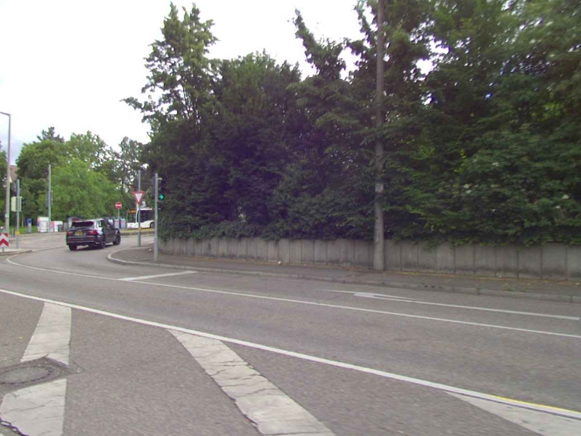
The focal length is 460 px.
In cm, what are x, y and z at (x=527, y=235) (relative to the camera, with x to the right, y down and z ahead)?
(567, 42, 1176)

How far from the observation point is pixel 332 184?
50.2ft

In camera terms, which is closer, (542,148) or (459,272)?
(542,148)

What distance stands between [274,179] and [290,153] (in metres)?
1.14

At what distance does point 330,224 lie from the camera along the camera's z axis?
48.7 ft

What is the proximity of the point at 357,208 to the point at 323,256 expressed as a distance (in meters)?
2.03

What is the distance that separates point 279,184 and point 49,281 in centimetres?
824

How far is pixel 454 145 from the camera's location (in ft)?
39.6

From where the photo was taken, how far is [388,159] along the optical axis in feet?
45.2

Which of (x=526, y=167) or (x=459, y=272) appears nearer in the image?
(x=526, y=167)

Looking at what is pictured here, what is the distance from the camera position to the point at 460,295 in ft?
31.7

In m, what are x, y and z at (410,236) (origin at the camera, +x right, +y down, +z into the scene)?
(3.41, 0.51, 13.59)

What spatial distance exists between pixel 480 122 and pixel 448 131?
178 cm

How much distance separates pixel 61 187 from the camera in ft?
200

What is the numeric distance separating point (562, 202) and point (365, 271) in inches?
195

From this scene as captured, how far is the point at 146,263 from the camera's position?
16.4 metres

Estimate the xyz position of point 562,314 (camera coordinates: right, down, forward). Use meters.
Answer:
(4.18, 1.46, 7.63)

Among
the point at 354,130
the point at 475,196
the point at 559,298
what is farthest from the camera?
the point at 354,130

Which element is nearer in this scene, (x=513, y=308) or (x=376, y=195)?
(x=513, y=308)

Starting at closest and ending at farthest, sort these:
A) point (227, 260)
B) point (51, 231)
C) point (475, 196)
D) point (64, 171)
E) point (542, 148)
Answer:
1. point (542, 148)
2. point (475, 196)
3. point (227, 260)
4. point (51, 231)
5. point (64, 171)

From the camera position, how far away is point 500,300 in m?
9.00

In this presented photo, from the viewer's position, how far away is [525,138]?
11050 millimetres

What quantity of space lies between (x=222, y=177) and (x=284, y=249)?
3.67 metres
